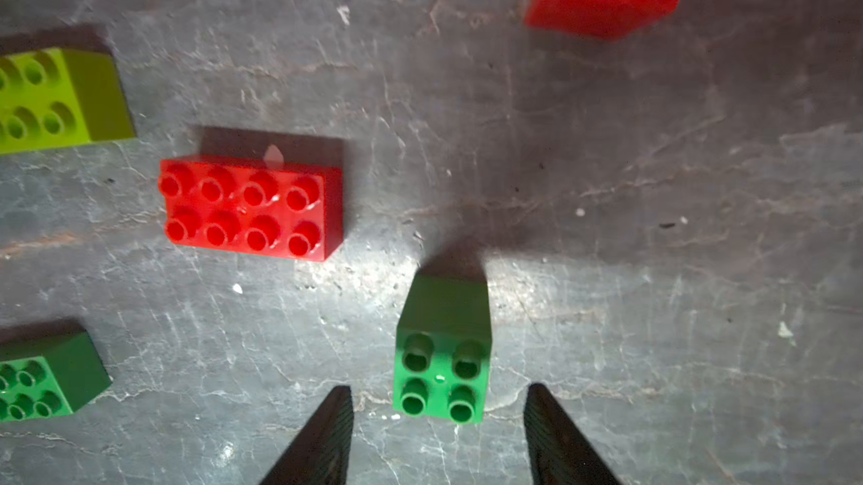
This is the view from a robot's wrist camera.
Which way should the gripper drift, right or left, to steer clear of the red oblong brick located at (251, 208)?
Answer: Right
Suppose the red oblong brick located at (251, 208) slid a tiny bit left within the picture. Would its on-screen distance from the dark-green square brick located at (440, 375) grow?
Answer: Yes
